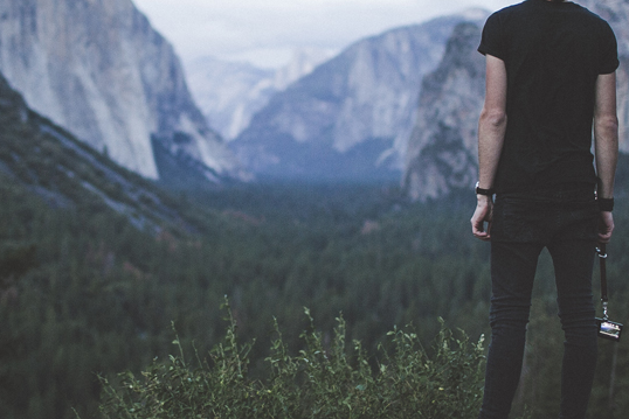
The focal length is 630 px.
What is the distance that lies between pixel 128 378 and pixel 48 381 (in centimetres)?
4258

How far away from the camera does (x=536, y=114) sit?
3434 millimetres

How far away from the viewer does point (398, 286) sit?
73.6m

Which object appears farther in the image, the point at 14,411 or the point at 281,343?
the point at 14,411

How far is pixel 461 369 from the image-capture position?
4974 millimetres

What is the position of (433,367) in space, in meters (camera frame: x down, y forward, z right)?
(1.15, 4.96, 0.87)

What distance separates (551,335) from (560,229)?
127ft

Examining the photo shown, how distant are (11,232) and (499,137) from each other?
78.5 meters

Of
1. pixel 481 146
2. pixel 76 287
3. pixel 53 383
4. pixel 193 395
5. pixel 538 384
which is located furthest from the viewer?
pixel 76 287

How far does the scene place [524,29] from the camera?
11.2ft

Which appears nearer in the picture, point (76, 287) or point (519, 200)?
point (519, 200)

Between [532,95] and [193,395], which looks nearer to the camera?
[532,95]

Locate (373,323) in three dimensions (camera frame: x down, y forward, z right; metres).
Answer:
(9.19, 53.75, 4.70)

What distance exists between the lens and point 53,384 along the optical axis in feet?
136

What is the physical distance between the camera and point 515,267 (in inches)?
135

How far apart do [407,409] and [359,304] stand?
66352 mm

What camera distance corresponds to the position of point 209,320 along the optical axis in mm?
54414

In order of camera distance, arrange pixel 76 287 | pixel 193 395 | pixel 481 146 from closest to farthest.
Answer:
pixel 481 146 → pixel 193 395 → pixel 76 287

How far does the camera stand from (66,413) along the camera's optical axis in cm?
3593

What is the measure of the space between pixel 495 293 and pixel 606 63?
1.40 m

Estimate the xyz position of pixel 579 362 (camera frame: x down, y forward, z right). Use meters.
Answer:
(0.78, 3.54, 1.37)

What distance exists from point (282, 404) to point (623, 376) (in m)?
30.4

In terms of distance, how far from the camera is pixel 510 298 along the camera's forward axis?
11.4 ft
